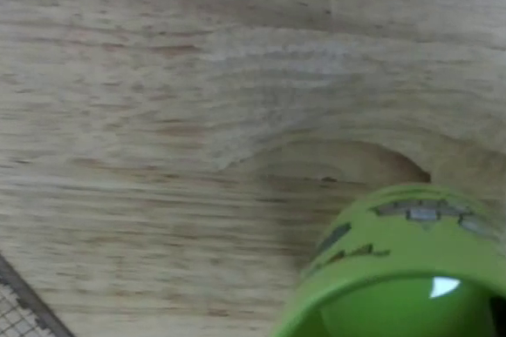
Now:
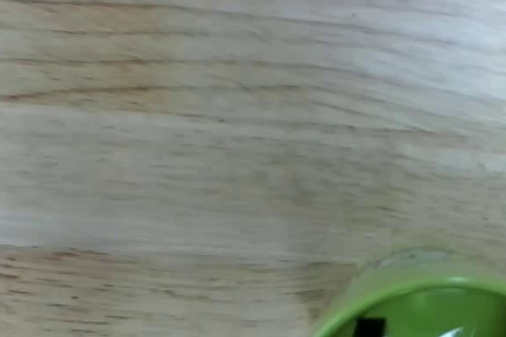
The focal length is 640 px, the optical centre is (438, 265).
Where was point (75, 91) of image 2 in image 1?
out of view
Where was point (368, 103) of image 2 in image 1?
out of view
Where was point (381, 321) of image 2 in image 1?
on the gripper
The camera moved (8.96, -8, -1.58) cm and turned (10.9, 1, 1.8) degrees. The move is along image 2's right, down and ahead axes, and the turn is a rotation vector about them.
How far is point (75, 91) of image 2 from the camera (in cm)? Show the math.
In image 1: out of view, so can't triangulate
Depth by eye ≈ 22.5 cm
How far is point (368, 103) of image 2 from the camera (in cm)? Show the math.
In image 1: out of view, so can't triangulate
Depth by eye ≈ 23.3 cm
